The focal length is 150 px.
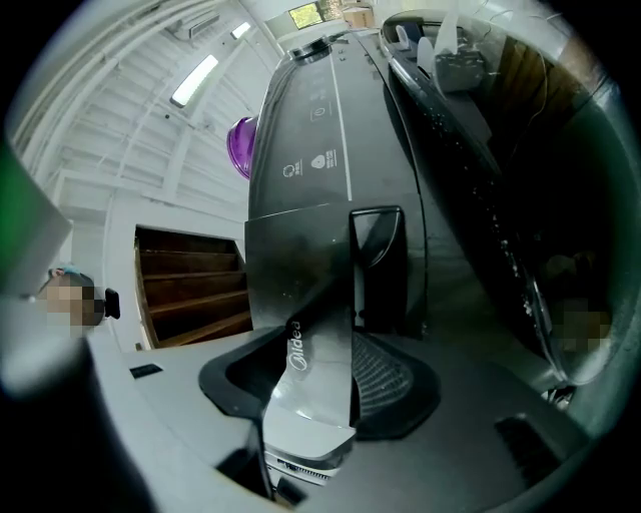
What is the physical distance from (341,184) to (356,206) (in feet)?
0.06

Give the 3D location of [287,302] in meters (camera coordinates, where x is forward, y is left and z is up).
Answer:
(0.104, 0.024, -0.033)

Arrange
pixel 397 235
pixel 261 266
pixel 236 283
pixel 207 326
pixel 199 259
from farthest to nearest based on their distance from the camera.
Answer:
pixel 236 283 > pixel 199 259 > pixel 207 326 > pixel 261 266 > pixel 397 235

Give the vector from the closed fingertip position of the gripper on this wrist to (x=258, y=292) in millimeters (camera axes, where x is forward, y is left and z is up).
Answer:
(4, 41, 25)

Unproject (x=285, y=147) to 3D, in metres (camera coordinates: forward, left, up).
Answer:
(0.111, 0.030, 0.091)

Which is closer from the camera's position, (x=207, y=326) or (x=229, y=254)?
(x=207, y=326)

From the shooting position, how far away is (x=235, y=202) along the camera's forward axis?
2.11 m

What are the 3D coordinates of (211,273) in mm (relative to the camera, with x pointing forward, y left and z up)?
(1452, 1199, -187)

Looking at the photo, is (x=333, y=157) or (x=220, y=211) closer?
(x=333, y=157)

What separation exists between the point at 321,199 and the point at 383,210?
0.138 feet

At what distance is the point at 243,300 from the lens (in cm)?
161.1

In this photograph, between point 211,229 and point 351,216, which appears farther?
point 211,229

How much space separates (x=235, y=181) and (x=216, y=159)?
1.479 feet

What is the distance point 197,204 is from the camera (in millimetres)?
1465

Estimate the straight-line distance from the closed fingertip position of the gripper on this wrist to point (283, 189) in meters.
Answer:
0.11

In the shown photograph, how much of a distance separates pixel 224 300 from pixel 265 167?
165.1 centimetres

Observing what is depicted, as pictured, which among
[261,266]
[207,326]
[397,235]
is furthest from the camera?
[207,326]

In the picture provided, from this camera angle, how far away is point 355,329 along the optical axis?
0.09 m

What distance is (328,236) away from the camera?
0.10 meters

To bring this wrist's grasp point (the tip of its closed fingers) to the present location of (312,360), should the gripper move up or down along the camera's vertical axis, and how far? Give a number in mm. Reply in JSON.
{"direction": "down", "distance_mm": 24}

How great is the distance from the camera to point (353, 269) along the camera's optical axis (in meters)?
0.10

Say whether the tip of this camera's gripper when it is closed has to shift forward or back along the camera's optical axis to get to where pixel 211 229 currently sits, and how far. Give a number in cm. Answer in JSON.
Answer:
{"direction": "forward", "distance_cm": 141.2}

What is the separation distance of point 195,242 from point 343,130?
2.01 m

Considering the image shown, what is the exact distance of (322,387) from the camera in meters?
0.10

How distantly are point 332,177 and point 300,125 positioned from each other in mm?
63

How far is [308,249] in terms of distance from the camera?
101mm

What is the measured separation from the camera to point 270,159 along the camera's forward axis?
11.5 cm
